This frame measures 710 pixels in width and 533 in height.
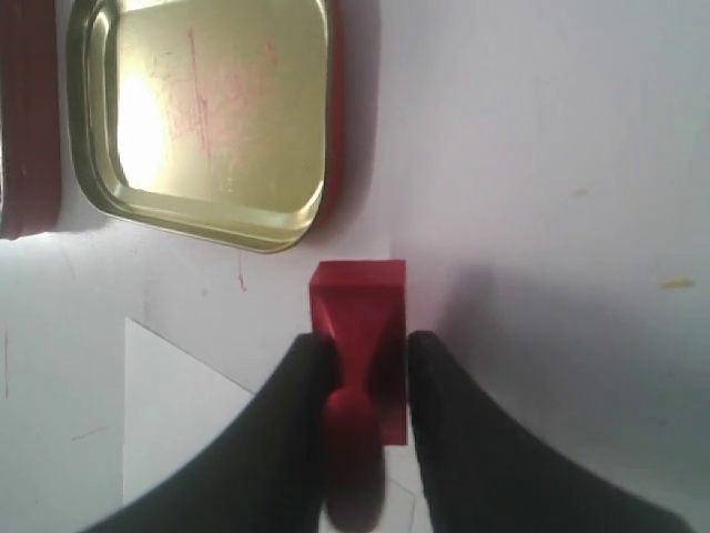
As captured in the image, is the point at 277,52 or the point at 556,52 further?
the point at 277,52

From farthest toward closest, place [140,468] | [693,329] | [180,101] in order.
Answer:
[140,468] > [180,101] > [693,329]

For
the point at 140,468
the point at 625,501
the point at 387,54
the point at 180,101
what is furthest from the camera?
the point at 140,468

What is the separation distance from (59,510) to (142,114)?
0.230 meters

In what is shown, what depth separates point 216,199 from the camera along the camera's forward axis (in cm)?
17.9

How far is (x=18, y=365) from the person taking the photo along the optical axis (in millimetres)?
309

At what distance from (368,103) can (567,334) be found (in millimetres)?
73

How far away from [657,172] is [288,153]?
0.094 metres

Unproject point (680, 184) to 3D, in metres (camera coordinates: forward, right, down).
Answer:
(0.099, 0.059, -0.010)

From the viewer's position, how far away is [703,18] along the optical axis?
0.311ft

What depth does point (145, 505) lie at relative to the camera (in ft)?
0.206

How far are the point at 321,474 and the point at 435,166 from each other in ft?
0.235

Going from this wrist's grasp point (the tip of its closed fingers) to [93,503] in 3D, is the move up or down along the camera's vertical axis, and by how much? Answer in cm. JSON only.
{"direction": "down", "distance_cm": 9.4}

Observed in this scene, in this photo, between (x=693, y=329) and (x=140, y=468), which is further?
(x=140, y=468)

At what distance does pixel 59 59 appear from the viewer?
0.790ft

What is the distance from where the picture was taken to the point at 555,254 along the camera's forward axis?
115 mm

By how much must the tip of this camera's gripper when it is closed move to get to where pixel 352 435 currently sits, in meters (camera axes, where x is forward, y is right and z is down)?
(-0.017, -0.002, 0.003)

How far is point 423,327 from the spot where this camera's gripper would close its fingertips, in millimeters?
26

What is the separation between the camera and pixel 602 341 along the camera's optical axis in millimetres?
111

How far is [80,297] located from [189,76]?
0.424 ft

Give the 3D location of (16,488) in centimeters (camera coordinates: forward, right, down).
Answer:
(34.1, -20.9, 15.3)

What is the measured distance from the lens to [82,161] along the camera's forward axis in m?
0.223

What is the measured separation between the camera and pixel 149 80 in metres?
0.197

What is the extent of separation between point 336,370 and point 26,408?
0.913ft

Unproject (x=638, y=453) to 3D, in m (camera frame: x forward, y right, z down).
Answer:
(0.109, 0.056, 0.042)

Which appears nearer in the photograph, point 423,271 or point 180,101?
point 423,271

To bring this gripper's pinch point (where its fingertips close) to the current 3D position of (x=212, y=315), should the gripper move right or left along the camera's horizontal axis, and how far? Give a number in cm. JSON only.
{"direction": "left", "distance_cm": 5.1}
